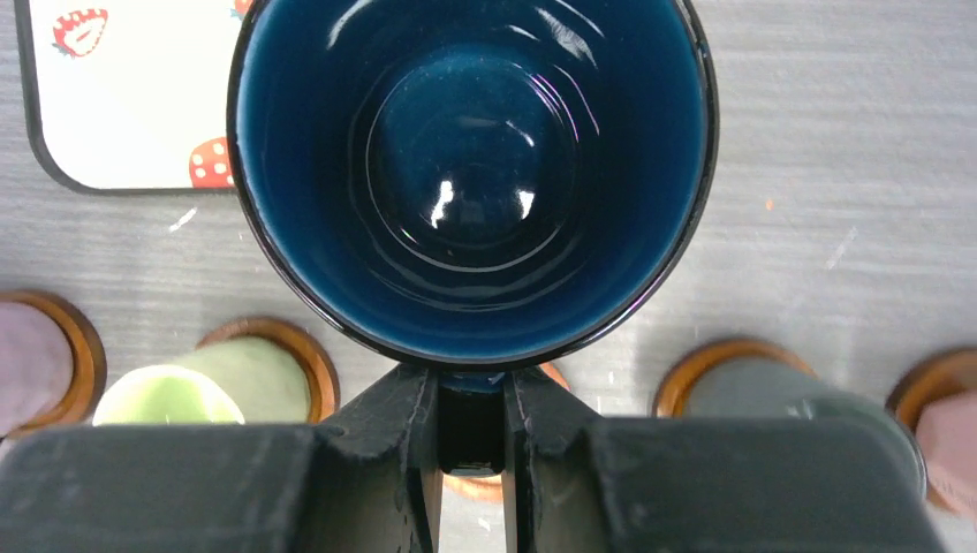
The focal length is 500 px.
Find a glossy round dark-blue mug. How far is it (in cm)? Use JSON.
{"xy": [472, 138], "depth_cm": 15.3}
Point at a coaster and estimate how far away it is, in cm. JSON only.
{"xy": [263, 327], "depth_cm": 33.4}
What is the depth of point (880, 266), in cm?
31.4
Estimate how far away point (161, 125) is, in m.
0.330
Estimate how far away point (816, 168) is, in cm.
31.1
